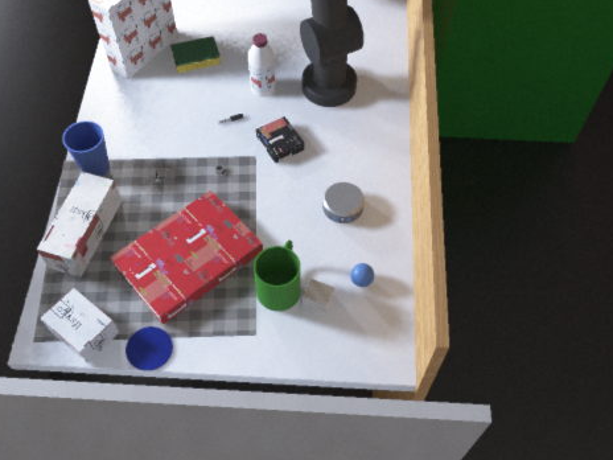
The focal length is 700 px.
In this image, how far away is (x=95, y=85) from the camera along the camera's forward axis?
1.621 m

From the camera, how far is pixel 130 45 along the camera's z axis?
1.575 meters

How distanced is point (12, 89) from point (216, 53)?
24.03 inches

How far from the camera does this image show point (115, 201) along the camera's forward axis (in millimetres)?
1419

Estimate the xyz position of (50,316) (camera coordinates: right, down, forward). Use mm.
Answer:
(-461, 156, 1250)

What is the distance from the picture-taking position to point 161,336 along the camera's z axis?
128.5 cm

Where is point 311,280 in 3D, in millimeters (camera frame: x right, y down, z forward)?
(8, 97, 1321)

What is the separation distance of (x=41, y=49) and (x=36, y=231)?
0.528 metres

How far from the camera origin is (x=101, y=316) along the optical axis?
125.1 centimetres

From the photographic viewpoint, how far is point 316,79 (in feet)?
5.158

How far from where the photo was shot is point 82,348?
1.218m

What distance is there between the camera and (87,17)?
241.0cm

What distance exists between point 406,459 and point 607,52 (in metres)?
1.839

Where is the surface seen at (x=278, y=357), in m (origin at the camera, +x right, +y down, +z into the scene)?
(-0.052, 0.234, 1.269)

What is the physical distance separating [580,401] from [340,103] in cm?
126.6

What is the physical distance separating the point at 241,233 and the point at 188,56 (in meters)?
0.508

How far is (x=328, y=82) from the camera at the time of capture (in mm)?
1557
